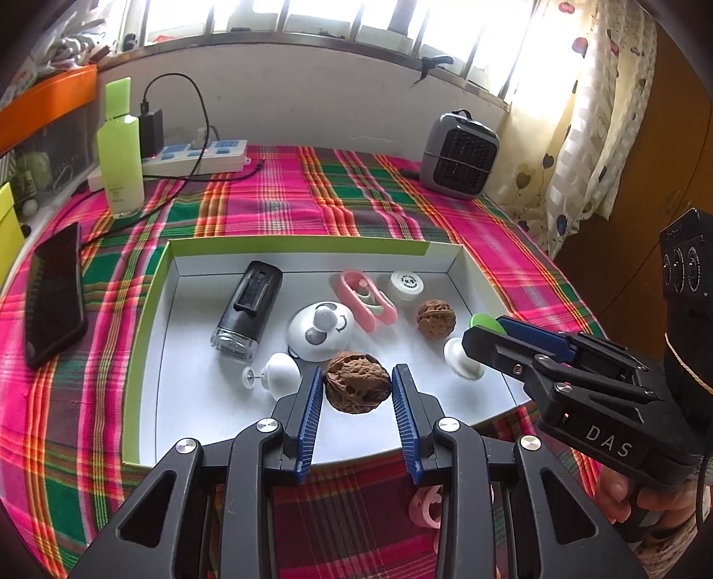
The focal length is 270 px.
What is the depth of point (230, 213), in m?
0.24
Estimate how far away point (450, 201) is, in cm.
39.2
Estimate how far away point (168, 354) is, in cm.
13.8
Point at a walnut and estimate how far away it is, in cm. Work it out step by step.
Pixel: (434, 316)
Edges: (436, 299), (436, 338)
Span in pixels = 338 − 299 = 39 px
Real span ≈ 2.7 cm
Depth = focal length × real span ÷ span in pixels = 270 × 2.7 ÷ 39 = 18.7 cm
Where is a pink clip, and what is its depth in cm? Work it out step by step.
Pixel: (355, 290)
Edges: (340, 273), (383, 322)
Span in pixels = √((383 − 340)² + (322 − 273)²) = 65 px
Real span ≈ 4.6 cm
Depth = focal length × real span ÷ span in pixels = 270 × 4.6 ÷ 65 = 19.1 cm
